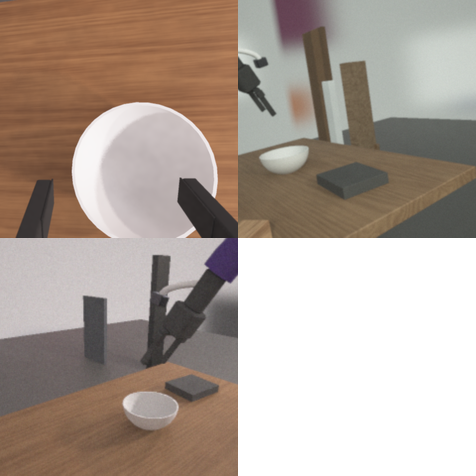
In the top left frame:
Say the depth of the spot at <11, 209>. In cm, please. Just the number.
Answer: 28.5
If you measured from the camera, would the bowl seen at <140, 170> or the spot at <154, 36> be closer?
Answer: bowl seen at <140, 170>
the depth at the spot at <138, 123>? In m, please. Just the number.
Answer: 0.285
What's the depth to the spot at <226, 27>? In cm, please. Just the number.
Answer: 34.0
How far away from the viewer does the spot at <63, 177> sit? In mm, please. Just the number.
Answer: 294
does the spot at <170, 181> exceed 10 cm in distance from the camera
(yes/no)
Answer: yes
